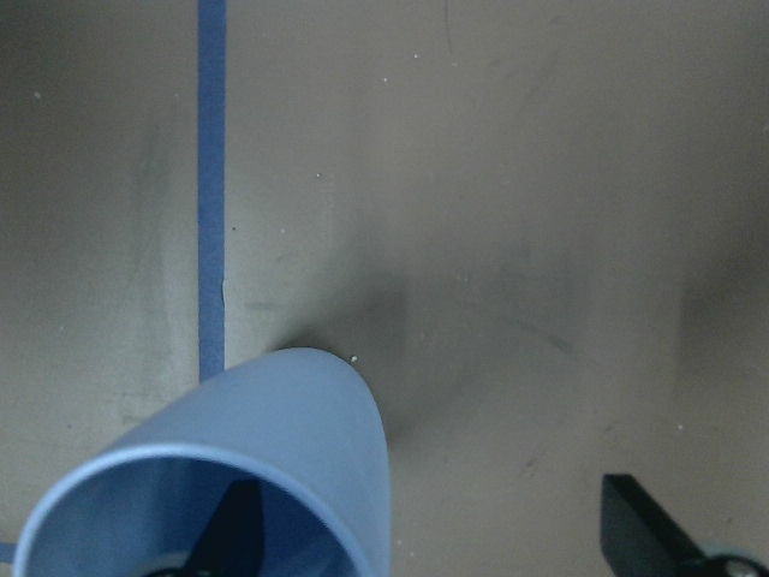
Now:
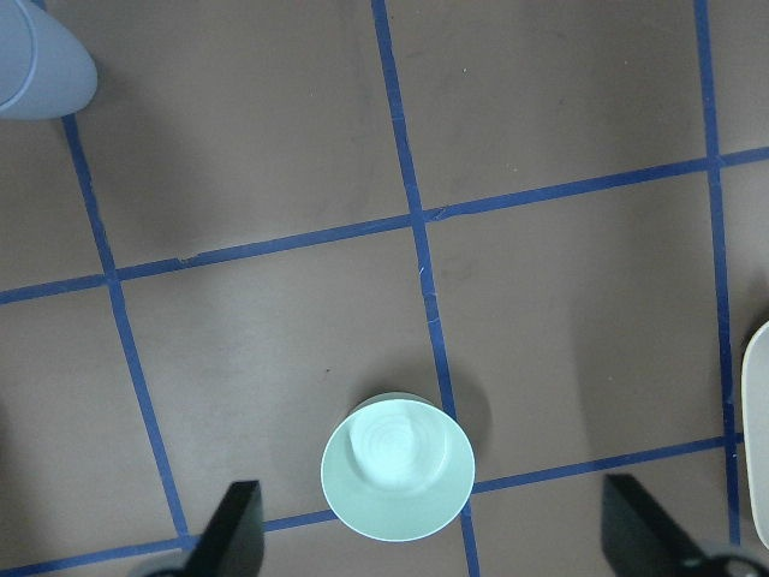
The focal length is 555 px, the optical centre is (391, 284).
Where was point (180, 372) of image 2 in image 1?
out of view
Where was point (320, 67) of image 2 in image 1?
[81, 284]
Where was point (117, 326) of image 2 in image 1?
out of view
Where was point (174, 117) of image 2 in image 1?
out of view
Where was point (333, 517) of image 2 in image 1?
out of view
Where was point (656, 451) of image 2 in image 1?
out of view
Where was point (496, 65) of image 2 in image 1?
[418, 367]
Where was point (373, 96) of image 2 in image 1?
[170, 360]
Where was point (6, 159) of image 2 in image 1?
out of view
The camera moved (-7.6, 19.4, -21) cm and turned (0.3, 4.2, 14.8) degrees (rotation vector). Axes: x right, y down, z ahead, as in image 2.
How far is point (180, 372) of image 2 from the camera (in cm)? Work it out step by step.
Match in image 1: out of view, so can't triangulate
Depth by eye ~ 45.5 cm
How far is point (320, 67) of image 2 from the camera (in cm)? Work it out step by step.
Match in image 1: (81, 284)
Lens distortion: small
Corrected for the turn = (81, 284) rotated by (-0.3, -4.2, -14.8) degrees = (37, 375)
Shift in y = 375 - 67 = 308 px
Pixels from centre = 375 - 284 = 91 px
Depth = (focal length * move down - pixels from centre * move ahead) / shift = (555 * 19.4 - 91 * (-21)) / 308 = (10767 - (-1911)) / 308 = 12678 / 308 = 41.2 cm
